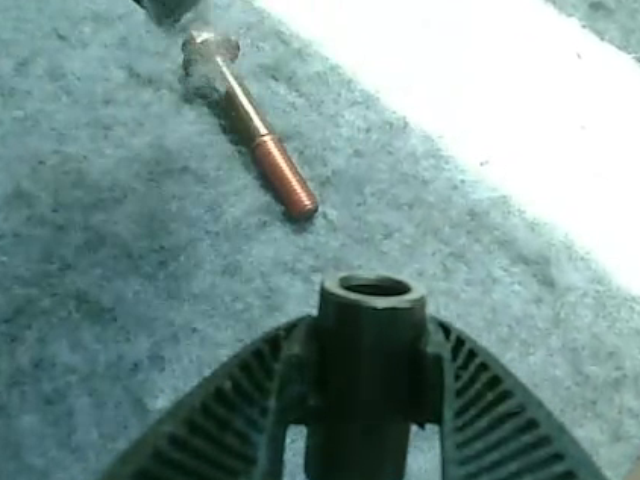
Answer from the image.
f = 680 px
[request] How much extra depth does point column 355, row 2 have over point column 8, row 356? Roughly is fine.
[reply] About 63 mm.
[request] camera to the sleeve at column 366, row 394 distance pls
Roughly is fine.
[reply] About 121 mm.
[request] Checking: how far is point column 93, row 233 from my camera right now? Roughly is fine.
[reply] About 218 mm.
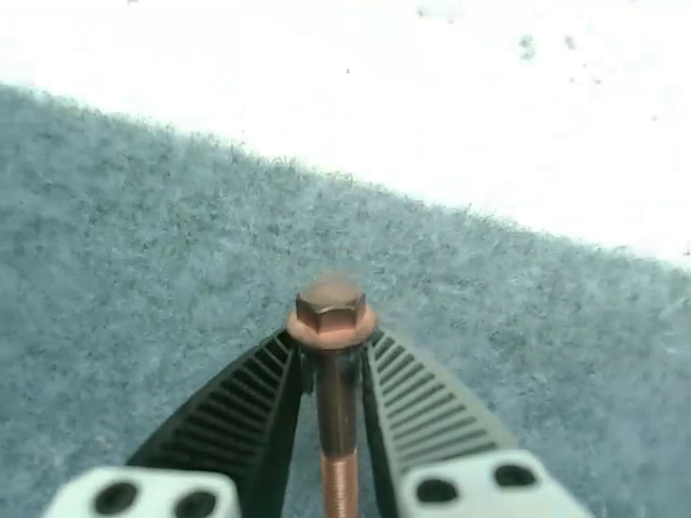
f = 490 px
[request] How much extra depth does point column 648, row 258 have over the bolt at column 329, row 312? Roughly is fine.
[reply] About 61 mm.
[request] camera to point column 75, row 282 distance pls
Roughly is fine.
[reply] About 173 mm.
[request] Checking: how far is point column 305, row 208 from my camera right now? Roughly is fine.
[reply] About 166 mm.
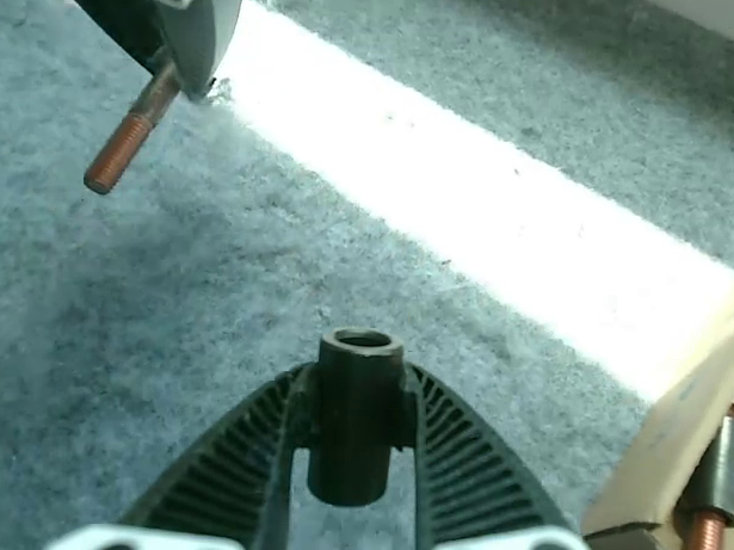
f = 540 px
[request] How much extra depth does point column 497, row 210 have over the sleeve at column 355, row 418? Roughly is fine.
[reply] About 138 mm.
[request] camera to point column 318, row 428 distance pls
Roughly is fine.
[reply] About 121 mm.
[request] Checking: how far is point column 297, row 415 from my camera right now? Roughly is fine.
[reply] About 110 mm.
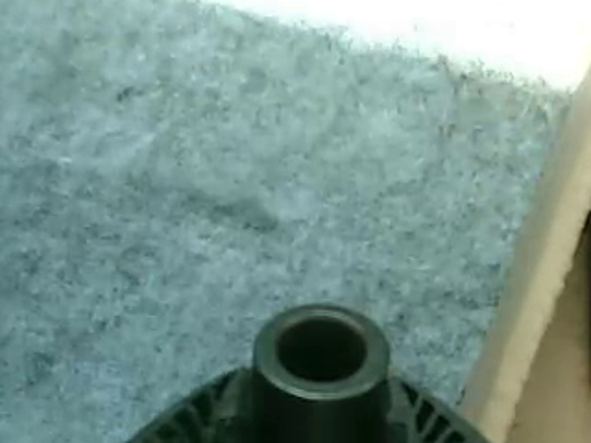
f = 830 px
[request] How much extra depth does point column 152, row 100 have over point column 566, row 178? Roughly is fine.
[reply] About 56 mm.
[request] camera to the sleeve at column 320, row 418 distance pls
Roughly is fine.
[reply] About 112 mm.
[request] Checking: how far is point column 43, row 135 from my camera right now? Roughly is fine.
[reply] About 204 mm.
